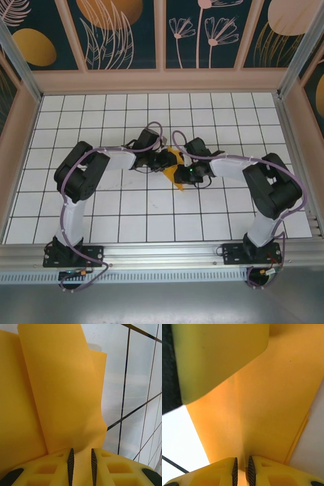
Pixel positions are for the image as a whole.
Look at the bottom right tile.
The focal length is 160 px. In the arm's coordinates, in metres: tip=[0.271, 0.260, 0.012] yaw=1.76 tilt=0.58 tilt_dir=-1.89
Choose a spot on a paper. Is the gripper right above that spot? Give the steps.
Paper: at (286, 395)
Going straight down, the gripper lands at: (244, 465)
Error right in the picture: about 0.023 m
Error up in the picture: about 0.041 m
Picture right, in the arm's axes = (cos(yaw), sin(yaw)) = (cos(1.76), sin(1.76)) = (-0.188, 0.982)
Picture up, in the arm's axes = (-sin(yaw), cos(yaw)) = (-0.982, -0.188)
Move = error right * picture right + error up * picture up = 0.023 * (-0.188, 0.982) + 0.041 * (-0.982, -0.188) = (-0.045, 0.015) m
Goal = tip + move = (0.271, 0.260) + (-0.045, 0.015) = (0.226, 0.275) m
Distance to move = sqrt((-0.045)^2 + 0.015^2) = 0.047 m
Lined up (within 0.02 m)? 0.047 >= 0.02, so no
